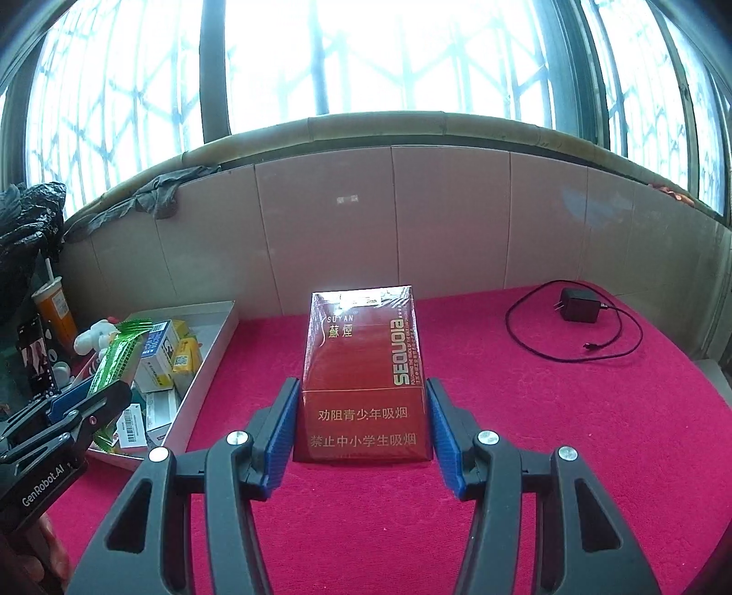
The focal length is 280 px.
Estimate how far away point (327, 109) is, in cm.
44.5
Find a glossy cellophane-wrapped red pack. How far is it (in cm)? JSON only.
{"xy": [362, 405], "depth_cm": 10.2}
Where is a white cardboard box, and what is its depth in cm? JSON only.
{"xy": [212, 323], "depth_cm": 43.7}
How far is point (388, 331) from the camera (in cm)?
12.2
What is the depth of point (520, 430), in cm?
22.6
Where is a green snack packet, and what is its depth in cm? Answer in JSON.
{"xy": [126, 346], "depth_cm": 13.6}
